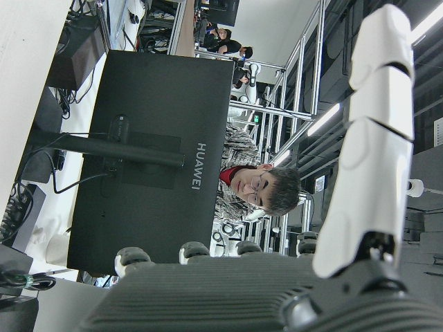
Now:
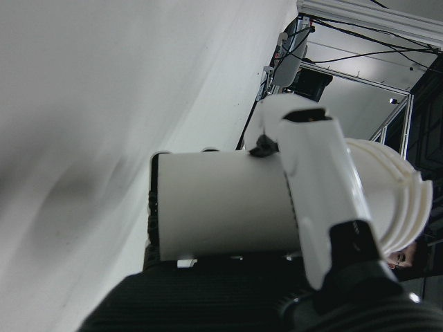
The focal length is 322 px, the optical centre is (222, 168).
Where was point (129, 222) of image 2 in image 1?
out of view
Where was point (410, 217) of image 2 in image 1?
out of view
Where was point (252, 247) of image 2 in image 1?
out of view
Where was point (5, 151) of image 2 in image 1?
out of view
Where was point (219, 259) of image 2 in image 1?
out of view
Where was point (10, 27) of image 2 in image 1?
out of view
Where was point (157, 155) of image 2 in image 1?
out of view
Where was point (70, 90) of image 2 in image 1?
out of view
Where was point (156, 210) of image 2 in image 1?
out of view
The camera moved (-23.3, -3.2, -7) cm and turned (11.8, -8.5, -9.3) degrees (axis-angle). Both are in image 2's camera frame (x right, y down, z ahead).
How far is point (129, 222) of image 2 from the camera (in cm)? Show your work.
Match in image 1: out of view, so can't triangulate
Depth ≈ 24.7 cm
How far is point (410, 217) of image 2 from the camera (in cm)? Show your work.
Match in image 1: out of view, so can't triangulate
Depth ≈ 11.7 cm
